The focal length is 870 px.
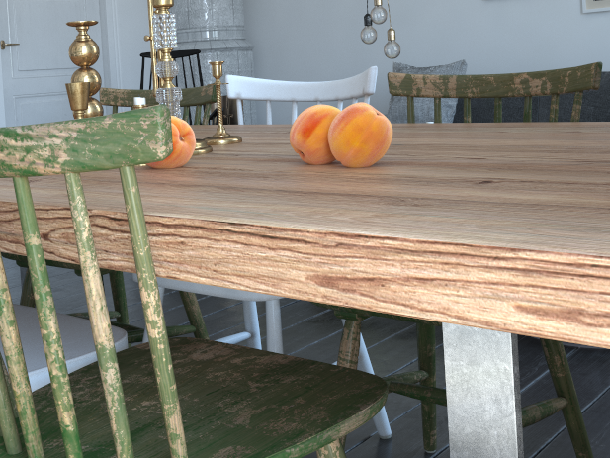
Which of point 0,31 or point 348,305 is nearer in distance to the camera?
point 348,305

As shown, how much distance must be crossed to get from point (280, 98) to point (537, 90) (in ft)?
2.24

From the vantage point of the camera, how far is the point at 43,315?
883 mm

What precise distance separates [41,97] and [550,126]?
5.14 m

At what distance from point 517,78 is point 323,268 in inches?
45.4

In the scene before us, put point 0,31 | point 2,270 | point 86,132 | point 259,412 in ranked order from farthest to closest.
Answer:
point 0,31 > point 259,412 > point 2,270 > point 86,132

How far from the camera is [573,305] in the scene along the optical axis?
0.61 meters

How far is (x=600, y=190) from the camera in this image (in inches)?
34.2

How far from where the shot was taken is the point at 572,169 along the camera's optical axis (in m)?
1.04

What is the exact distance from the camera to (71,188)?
82 cm

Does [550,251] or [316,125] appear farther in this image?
[316,125]

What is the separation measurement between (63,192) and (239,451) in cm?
37

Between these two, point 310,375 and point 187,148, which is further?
point 187,148

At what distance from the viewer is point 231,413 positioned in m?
1.09

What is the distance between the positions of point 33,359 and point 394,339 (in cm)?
158

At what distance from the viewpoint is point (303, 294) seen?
75 centimetres

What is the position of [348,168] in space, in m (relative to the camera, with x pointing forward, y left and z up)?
(1.17, -0.06, 0.08)

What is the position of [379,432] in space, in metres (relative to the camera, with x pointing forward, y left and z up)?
(2.08, -0.17, -0.45)

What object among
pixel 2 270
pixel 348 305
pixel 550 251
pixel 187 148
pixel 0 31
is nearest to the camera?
pixel 550 251

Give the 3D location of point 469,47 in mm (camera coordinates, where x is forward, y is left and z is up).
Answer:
(5761, -1103, 1206)

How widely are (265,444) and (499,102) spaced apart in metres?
1.03

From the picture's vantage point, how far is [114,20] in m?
6.43

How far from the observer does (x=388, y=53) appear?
3708 mm
